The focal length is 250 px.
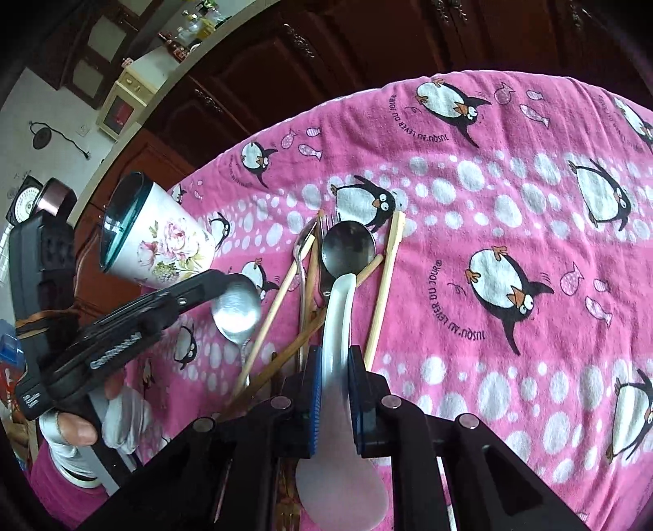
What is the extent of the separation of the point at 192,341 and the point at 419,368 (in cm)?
22.1

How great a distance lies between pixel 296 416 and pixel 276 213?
196 millimetres

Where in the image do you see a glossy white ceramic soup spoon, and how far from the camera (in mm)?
[339, 311], 135 mm

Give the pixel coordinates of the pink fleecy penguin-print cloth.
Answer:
(510,196)

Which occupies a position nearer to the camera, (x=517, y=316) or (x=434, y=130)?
(x=517, y=316)

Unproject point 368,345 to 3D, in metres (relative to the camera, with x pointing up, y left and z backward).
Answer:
(-0.032, -0.023, -0.143)

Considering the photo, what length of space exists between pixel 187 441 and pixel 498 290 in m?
0.16

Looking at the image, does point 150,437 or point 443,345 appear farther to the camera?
point 150,437

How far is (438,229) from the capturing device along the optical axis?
148 mm

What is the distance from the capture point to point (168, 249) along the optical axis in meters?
0.22

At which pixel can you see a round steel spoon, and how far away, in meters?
[349, 249], 0.168 meters

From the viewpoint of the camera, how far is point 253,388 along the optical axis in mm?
165

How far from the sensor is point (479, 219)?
135 millimetres

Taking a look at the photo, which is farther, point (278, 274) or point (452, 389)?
point (278, 274)

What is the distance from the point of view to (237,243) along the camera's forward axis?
0.26 meters

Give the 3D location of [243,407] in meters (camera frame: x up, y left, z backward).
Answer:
(-0.087, 0.064, -0.166)

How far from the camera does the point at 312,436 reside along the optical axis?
0.07 m

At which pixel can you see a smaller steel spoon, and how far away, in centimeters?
[237, 313], 18.9 centimeters

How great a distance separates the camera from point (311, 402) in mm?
82

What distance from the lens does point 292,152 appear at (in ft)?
0.68

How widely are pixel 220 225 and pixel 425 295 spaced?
25.9 cm
